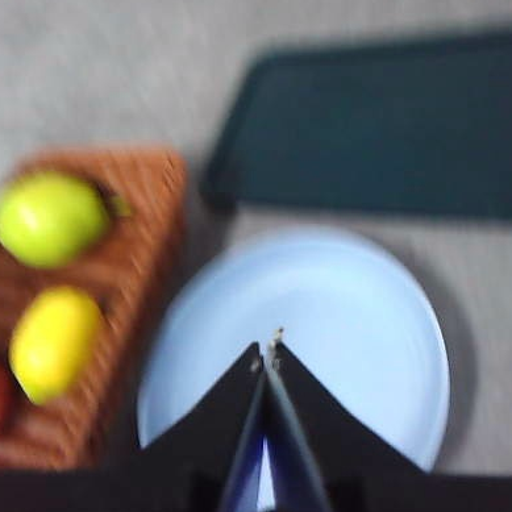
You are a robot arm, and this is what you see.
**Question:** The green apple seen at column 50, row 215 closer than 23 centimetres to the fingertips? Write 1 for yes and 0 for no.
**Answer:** 0

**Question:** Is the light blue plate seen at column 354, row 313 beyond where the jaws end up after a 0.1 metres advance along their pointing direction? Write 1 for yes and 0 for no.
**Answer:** 1

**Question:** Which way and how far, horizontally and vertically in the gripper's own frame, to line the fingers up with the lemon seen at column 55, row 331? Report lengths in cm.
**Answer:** left 15, then down 13

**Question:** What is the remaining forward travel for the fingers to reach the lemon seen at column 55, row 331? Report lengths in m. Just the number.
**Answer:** 0.26

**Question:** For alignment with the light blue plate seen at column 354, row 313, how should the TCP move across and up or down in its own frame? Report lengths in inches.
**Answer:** right 2, then down 4

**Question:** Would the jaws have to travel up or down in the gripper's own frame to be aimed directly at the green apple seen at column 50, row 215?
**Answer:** down

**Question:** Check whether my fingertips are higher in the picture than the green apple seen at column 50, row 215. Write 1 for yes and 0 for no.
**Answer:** 0

